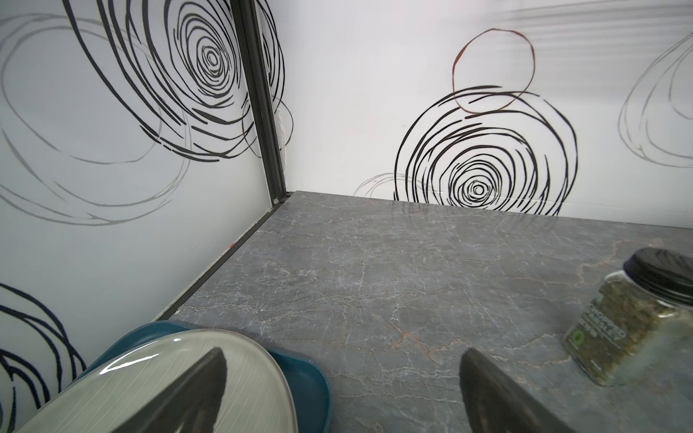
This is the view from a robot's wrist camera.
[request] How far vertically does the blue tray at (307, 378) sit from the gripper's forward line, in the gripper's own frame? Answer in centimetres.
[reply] You need 11.9 centimetres down.
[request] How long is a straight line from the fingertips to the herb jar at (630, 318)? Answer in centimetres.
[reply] Distance is 22.2 centimetres.
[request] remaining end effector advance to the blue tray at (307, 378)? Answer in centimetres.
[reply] 6.4 centimetres more.
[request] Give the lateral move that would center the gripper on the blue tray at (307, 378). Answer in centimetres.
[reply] Close to 3.1 centimetres to the left.
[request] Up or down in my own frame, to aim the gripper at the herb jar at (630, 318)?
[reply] Move down.
